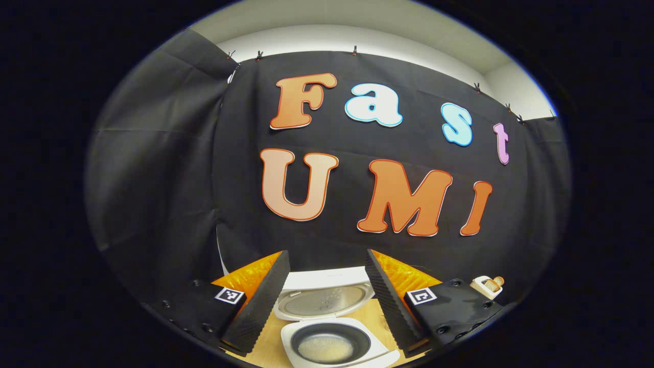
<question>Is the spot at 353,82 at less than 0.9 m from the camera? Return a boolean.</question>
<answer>True</answer>
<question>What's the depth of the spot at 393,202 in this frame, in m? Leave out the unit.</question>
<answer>0.553</answer>
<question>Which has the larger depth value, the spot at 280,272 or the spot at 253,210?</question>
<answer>spot at 253,210</answer>
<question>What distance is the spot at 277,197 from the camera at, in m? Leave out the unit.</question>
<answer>0.644</answer>
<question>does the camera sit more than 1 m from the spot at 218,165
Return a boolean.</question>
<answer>False</answer>
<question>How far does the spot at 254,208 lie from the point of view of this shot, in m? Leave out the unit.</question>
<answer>0.711</answer>
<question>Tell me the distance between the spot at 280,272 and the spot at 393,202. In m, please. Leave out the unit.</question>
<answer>0.524</answer>
